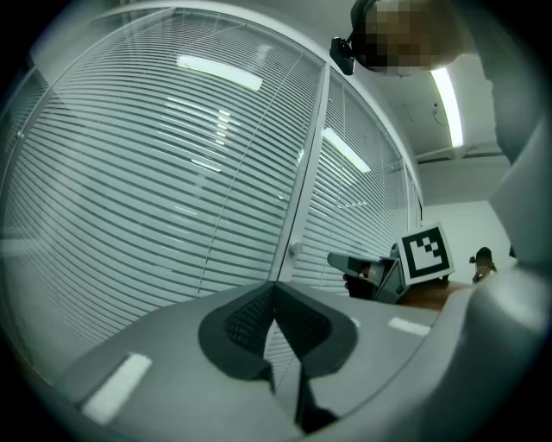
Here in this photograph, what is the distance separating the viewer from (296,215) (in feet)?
1.049

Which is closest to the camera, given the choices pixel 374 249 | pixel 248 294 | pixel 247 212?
pixel 248 294

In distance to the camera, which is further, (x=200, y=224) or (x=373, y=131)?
(x=373, y=131)

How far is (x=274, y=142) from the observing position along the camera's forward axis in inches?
12.96

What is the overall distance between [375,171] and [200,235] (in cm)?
83.1

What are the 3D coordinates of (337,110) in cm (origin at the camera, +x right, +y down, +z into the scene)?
(29.5, -53.2, 48.7)

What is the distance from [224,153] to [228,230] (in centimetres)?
17.8

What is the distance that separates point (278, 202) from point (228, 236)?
0.471ft

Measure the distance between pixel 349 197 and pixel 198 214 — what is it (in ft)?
1.615

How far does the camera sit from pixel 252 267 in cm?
28.6

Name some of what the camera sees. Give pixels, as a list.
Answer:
- blinds (155, 172)

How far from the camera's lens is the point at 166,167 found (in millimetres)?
214

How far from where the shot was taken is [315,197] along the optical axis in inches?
14.75

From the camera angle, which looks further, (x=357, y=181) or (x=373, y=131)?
(x=373, y=131)

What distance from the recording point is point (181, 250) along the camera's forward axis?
22.4 cm

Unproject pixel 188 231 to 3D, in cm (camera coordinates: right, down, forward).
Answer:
(-17.8, 2.3, 23.3)

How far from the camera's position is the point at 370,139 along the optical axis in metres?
0.612

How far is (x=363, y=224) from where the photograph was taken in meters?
0.492
